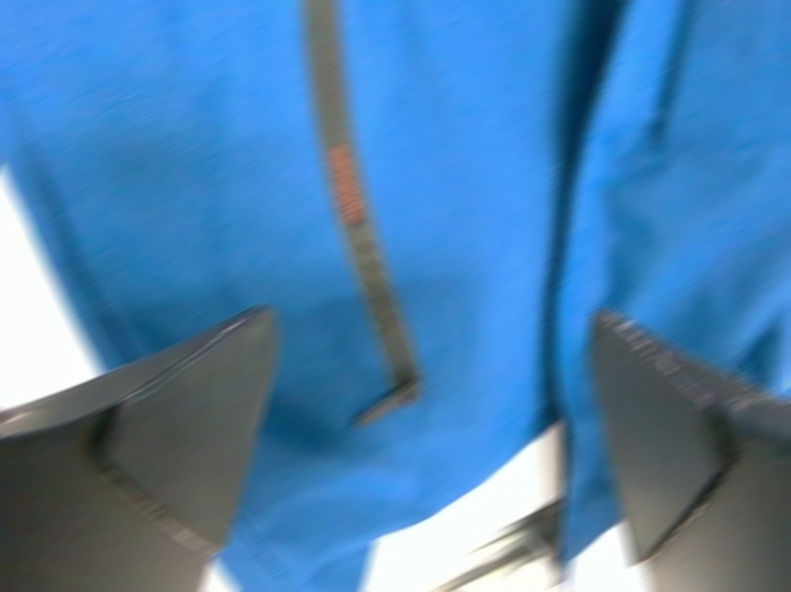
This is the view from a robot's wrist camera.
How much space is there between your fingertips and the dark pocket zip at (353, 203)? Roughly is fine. Distance is 8 centimeters.
